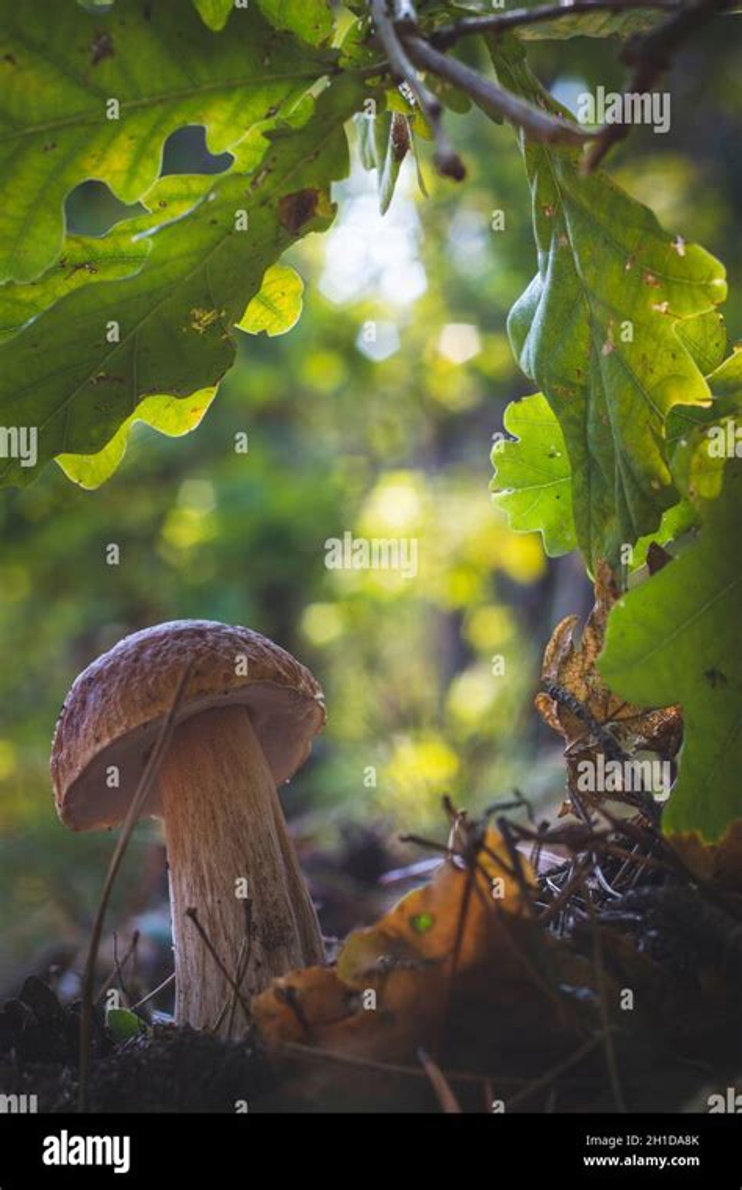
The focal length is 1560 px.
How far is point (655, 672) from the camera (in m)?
0.355
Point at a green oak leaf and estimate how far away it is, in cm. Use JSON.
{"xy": [606, 335], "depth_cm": 38.3}
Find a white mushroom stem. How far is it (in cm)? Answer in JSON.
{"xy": [219, 866], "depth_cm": 41.3}
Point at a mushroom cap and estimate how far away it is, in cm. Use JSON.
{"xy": [147, 695], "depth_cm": 39.9}
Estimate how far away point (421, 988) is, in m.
0.324
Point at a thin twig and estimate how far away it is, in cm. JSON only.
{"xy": [110, 882], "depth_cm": 33.0}
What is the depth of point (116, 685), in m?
0.403
